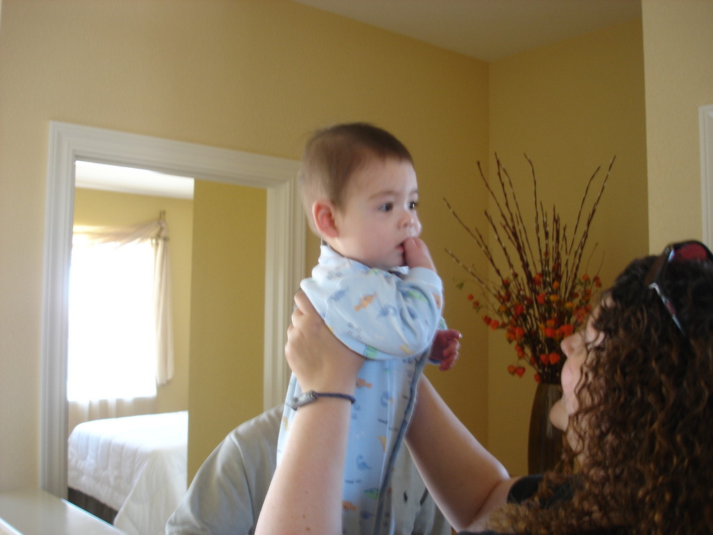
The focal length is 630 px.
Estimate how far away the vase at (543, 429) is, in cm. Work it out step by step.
Opposite edges: (545, 383), (545, 472)
Physical size ≈ 35.3 cm
Size in pixels = 472 - 383 = 89 px
Depth = focal length * physical size / size in pixels = 630 * 35.3 / 89 = 249.9 cm
